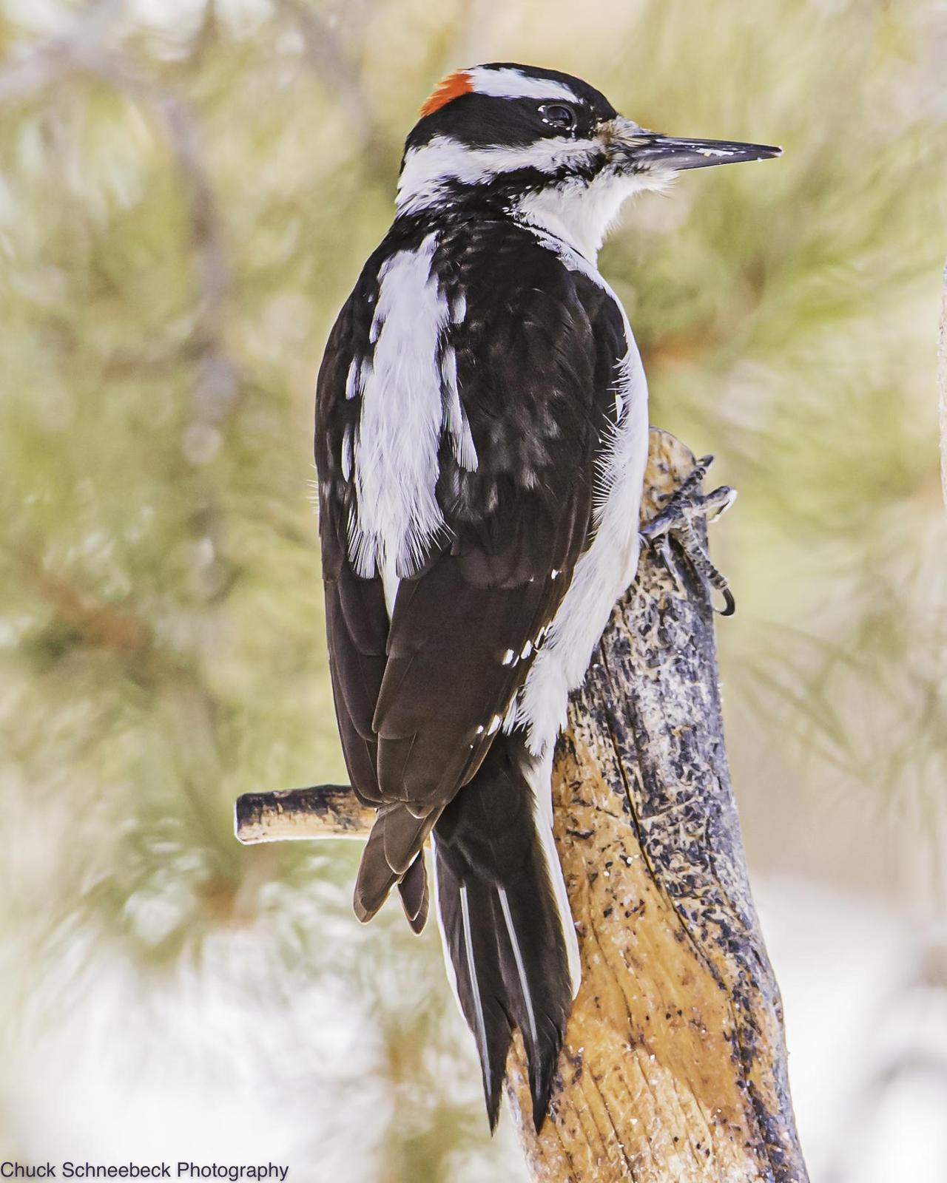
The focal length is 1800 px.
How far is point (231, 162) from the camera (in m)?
0.441
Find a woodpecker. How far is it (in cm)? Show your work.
Location: (489, 518)
Edge pixels: (489, 1115), (506, 63)
Span in the image = √((506 - 489)² + (1115 - 63)²) = 1052 px
Physical span ≈ 21.2 cm
Depth = focal length · physical span / span in the image = 1800 · 21.2 / 1052 = 36.3 cm
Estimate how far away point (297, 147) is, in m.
0.444
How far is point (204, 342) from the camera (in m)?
0.444
